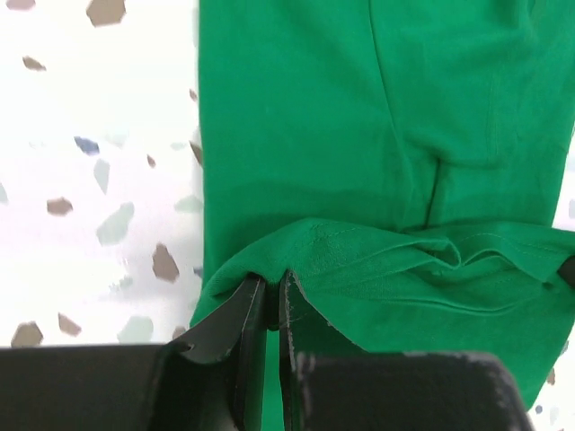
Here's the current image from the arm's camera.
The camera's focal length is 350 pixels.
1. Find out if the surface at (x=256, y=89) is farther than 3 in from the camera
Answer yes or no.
Yes
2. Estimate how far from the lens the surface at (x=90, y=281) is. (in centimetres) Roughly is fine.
Around 17 cm
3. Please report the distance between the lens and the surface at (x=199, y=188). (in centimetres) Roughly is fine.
Around 18 cm
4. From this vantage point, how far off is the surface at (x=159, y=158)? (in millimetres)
Around 171 mm
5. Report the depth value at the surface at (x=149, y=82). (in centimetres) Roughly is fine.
Around 16 cm
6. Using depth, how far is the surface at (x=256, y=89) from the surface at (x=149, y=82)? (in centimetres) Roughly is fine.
Around 5 cm
